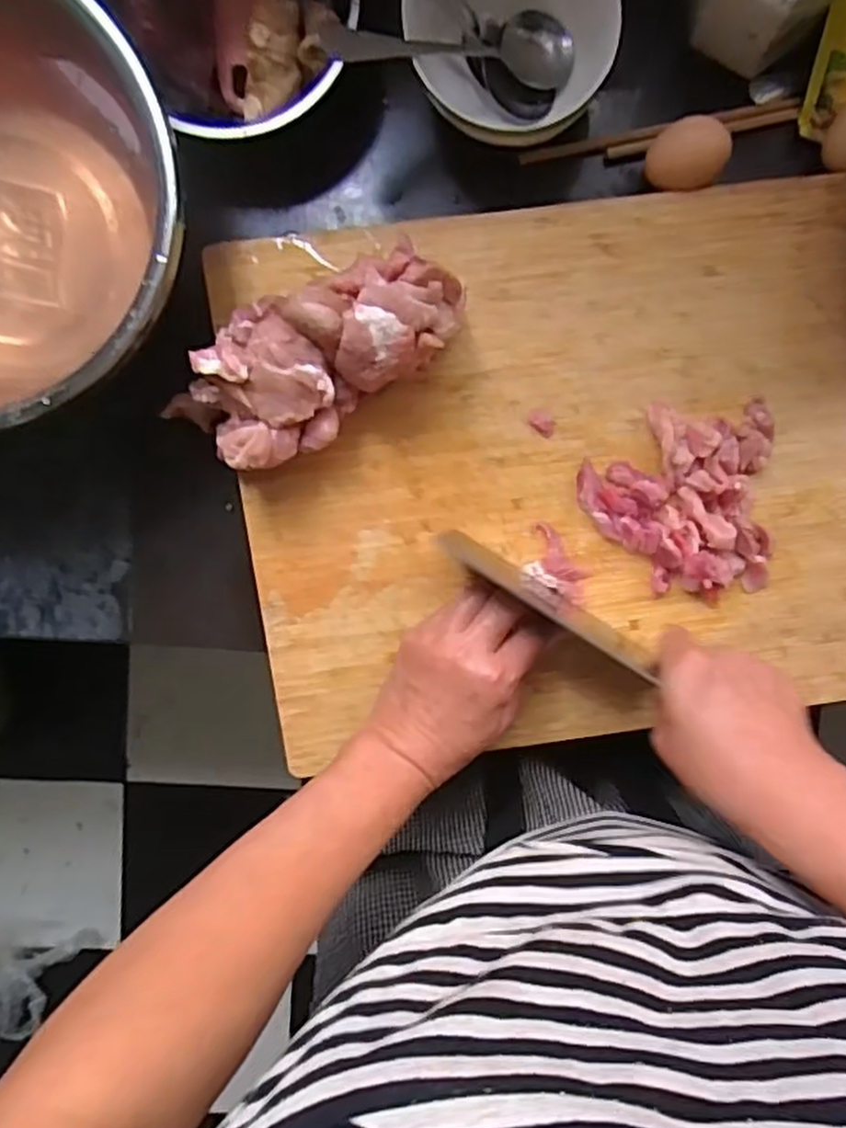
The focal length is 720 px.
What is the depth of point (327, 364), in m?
0.40
